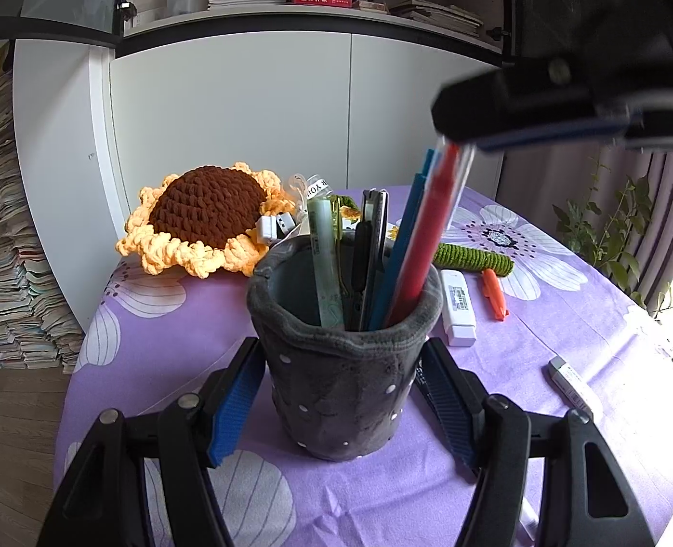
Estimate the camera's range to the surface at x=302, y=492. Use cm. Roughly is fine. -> 12 centimetres
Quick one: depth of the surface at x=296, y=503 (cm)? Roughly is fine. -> 11 centimetres
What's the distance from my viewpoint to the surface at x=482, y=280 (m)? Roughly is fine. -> 0.27 metres
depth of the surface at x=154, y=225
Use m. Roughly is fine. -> 0.25 metres
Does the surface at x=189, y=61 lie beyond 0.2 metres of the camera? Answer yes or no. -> yes
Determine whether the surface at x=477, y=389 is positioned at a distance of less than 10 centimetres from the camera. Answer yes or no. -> yes
